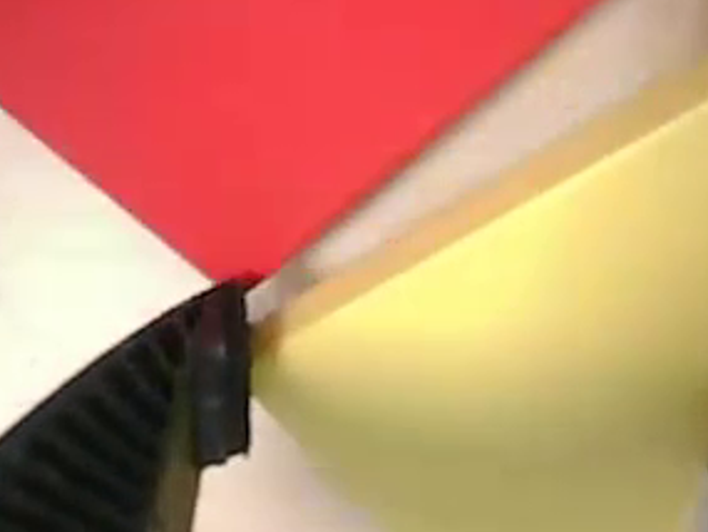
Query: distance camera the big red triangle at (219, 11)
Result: 11.6 cm
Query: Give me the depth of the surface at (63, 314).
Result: 14.4 cm
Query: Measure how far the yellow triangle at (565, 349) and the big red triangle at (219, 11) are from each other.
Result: 5.2 cm
